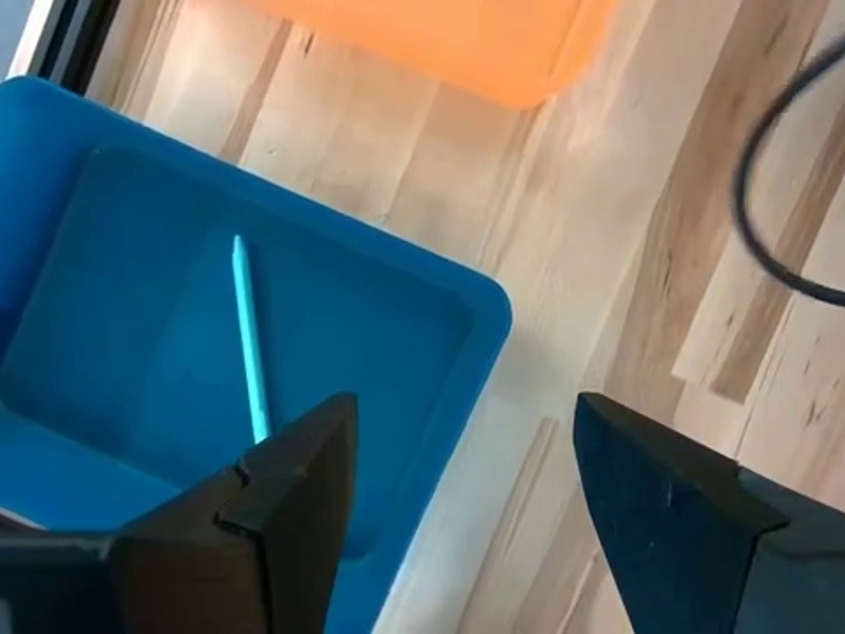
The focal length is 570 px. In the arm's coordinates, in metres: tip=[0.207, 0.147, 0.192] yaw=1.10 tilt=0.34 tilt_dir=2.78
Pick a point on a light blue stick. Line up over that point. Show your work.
Light blue stick: pixel (249, 335)
Where the gripper would land: (459, 354)
Error right in the image ≈ -0.115 m
Error up in the image ≈ 0.011 m
Image right, in the arm's axes = (cos(yaw), sin(yaw)) = (cos(1.10), sin(1.10)) = (0.454, 0.891)
Image up, in the arm's axes = (-sin(yaw), cos(yaw)) = (-0.891, 0.454)
Move = error right × image right + error up × image up = -0.115 × (0.454, 0.891) + 0.011 × (-0.891, 0.454) = (-0.062, -0.097) m
Target = tip + move = (0.207, 0.147) + (-0.062, -0.097) = (0.145, 0.050) m
Distance to move = √((-0.062)² + (-0.097)²) = 0.115 m
Lined up already (within 0.02 m)? 0.115 ≥ 0.02, so no
